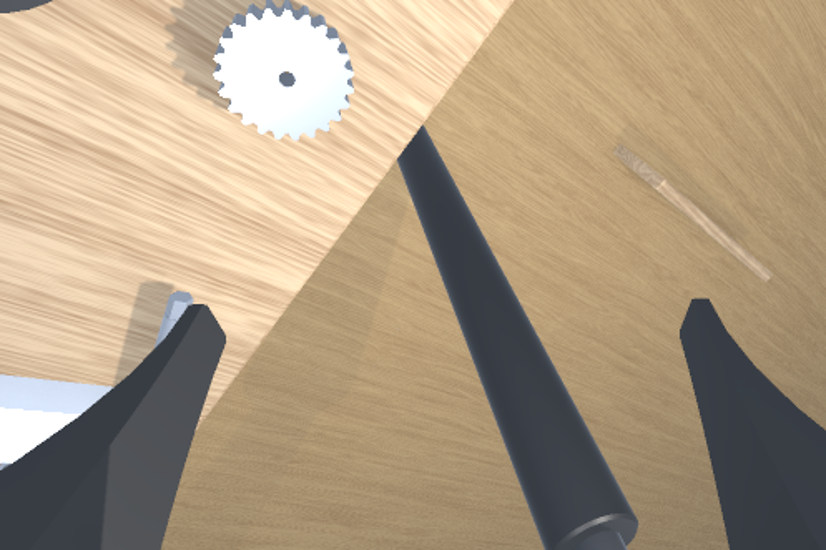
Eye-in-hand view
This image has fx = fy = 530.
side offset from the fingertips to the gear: 65 mm left.
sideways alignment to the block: 196 mm left.
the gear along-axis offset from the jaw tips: 107 mm.
